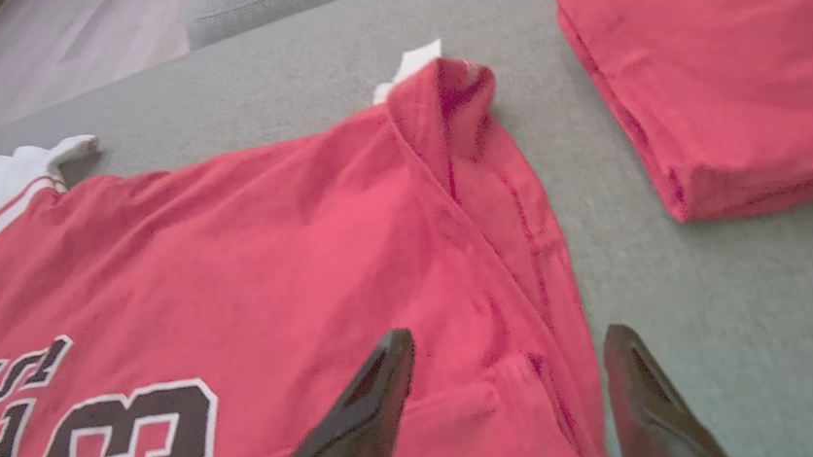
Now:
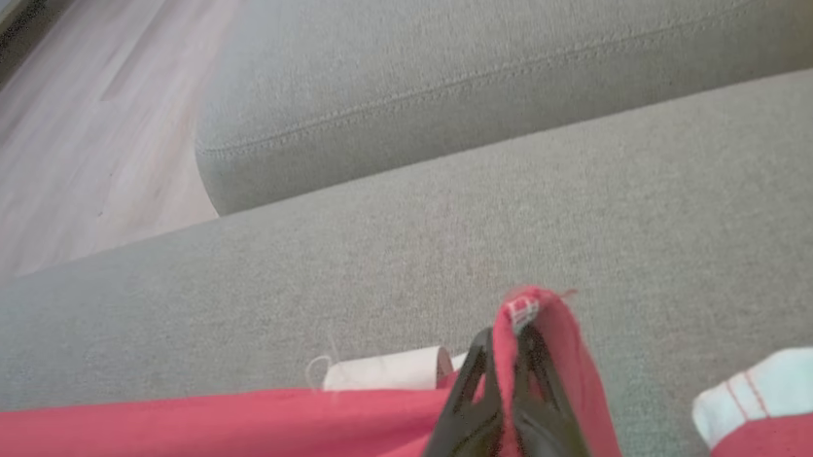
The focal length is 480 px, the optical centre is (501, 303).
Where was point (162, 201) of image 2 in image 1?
hidden
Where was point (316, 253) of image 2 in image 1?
[306, 18]
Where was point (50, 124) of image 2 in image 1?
[6, 88]
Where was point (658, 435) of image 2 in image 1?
[532, 40]
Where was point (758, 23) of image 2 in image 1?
out of view
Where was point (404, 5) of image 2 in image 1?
out of view
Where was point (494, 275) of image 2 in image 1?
[434, 1]
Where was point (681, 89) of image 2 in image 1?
out of view
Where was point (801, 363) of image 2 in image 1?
out of view
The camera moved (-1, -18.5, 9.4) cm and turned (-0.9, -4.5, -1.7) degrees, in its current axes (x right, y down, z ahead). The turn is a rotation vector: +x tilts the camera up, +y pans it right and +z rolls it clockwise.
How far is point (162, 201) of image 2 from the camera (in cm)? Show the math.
In image 1: hidden, so can't triangulate
Depth by eye ~ 104.4 cm
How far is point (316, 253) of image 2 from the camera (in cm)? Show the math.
In image 1: (306, 18)
Lens distortion: small
With the camera's turn undone = (306, 18) rotated by (0.9, 4.5, 1.7) degrees = (355, 11)
Disparity in y = 11 - 253 = -242 px
Pixels from centre = 11 - 303 = -292 px
Depth = (focal length * move down - pixels from centre * move ahead) / disparity = (480 * (-18.5) - (-292) * 9.4) / (-242) = (-8880 - (-2744.8)) / (-242) = -6135.2 / (-242) = 25.4 cm
